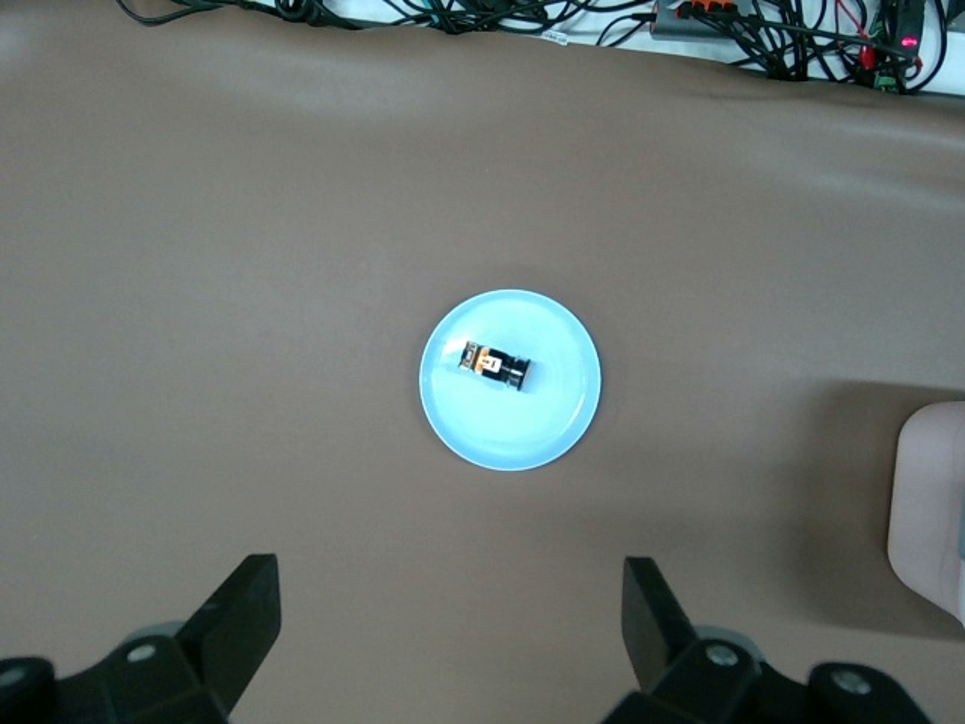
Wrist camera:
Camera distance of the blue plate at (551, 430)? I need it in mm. 608 mm
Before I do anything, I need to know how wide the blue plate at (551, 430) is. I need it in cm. 18.8 cm
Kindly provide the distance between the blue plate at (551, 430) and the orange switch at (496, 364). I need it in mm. 93 mm
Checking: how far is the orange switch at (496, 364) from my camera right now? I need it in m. 0.582 m
